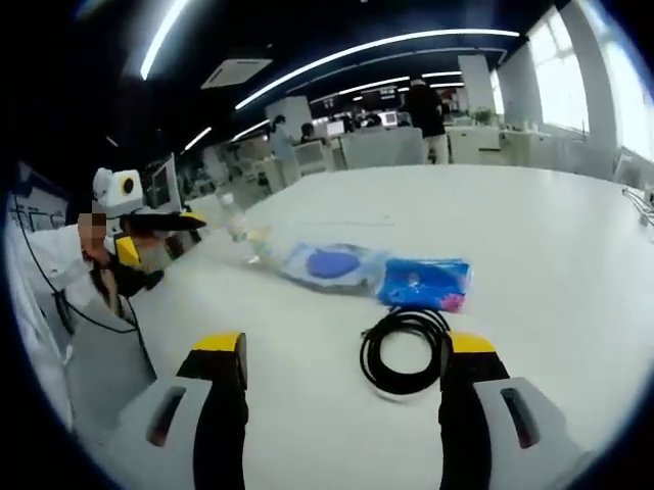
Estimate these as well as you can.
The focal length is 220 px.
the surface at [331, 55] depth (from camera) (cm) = 299
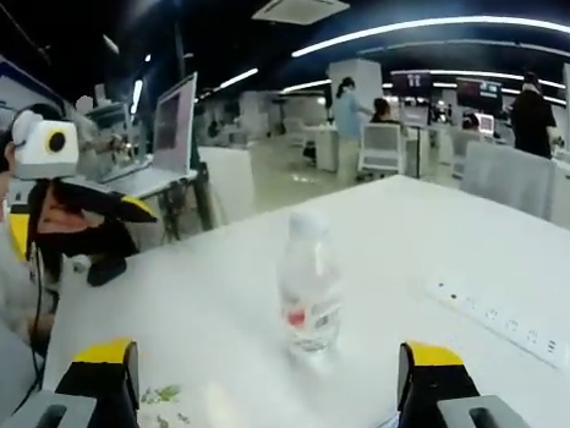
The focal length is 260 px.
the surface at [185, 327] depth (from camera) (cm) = 32
